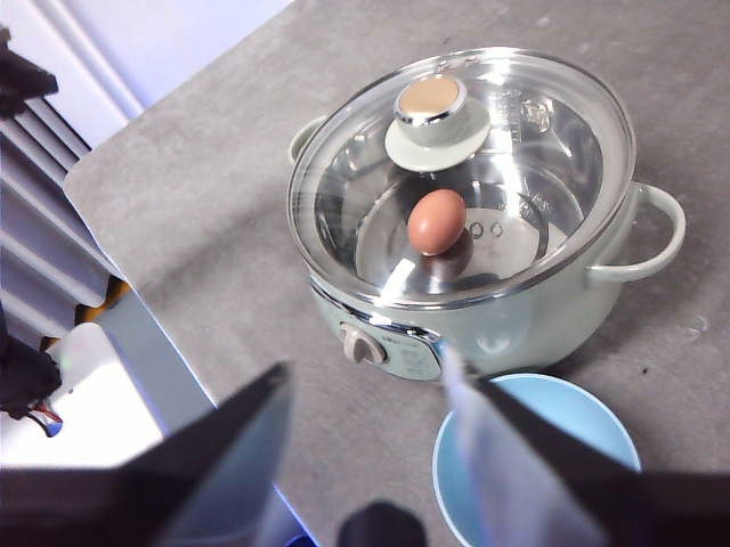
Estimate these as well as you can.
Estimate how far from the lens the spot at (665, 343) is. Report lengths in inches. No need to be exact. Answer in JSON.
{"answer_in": 15}
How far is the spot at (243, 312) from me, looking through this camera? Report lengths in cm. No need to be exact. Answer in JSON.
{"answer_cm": 53}
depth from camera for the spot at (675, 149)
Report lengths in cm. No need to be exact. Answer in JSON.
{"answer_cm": 48}
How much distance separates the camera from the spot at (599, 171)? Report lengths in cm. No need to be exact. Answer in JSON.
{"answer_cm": 33}
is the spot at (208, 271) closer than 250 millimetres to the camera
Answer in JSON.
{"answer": false}
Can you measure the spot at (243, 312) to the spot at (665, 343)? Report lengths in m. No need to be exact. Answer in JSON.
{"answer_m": 0.38}
